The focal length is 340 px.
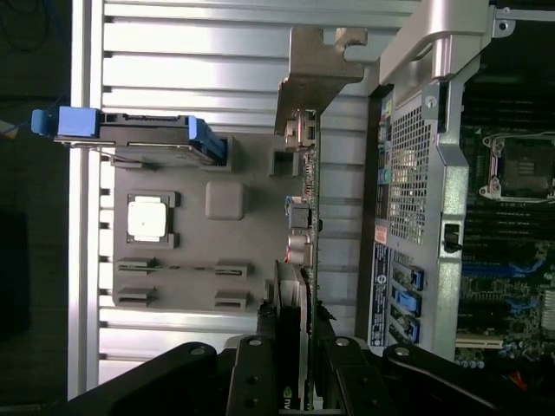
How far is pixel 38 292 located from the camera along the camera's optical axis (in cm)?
125.1

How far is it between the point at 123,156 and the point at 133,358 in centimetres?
25.0

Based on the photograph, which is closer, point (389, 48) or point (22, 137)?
point (389, 48)

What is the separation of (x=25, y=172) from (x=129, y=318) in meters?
1.15

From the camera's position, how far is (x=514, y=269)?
1.243 ft

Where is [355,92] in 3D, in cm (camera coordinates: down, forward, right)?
(-13.9, 39.4, 9.1)

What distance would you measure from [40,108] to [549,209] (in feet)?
4.90

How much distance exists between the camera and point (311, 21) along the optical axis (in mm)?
390

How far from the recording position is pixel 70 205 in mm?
401

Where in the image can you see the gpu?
(311, 217)

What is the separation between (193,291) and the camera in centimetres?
39.8

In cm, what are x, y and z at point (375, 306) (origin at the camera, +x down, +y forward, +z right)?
(10.8, 38.8, 11.2)

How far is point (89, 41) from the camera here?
39.6cm

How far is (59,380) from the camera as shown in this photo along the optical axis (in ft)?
4.14

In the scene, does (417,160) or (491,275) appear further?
(491,275)

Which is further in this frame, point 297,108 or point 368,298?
point 368,298

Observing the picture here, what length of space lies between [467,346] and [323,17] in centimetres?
40.6

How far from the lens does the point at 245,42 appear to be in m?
0.39
